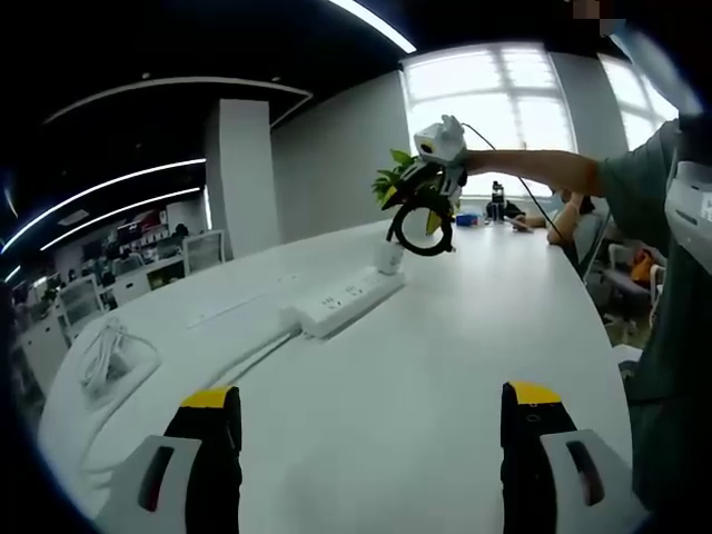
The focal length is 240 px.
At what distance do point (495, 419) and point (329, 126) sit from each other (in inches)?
128.72

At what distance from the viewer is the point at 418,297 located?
0.352 meters

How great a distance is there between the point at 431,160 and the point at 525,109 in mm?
2247

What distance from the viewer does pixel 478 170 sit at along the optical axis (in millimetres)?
367

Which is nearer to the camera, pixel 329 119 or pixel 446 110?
pixel 446 110

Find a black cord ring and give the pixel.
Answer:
(421, 226)

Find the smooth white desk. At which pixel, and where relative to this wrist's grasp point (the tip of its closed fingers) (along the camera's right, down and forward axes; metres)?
[445,345], offset (0.086, 0.019, 0.107)

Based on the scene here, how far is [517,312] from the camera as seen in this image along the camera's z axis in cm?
26.9

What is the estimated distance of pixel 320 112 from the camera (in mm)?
2580

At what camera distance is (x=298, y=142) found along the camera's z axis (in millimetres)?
2913

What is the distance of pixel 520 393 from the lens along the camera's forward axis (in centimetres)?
7.9

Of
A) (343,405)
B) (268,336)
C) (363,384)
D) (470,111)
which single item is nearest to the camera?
(343,405)

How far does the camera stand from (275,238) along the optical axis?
301.3 centimetres

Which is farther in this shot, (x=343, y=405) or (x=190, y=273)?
(x=190, y=273)

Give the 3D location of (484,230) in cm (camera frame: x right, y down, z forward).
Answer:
(49.7, -20.2, 88.5)

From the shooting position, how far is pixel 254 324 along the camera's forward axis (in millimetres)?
312

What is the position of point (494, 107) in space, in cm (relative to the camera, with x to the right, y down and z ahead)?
(125.6, -167.8, 158.3)

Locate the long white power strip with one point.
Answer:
(345,303)

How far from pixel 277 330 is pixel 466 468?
0.843 ft

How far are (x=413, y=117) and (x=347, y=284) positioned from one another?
2.561m
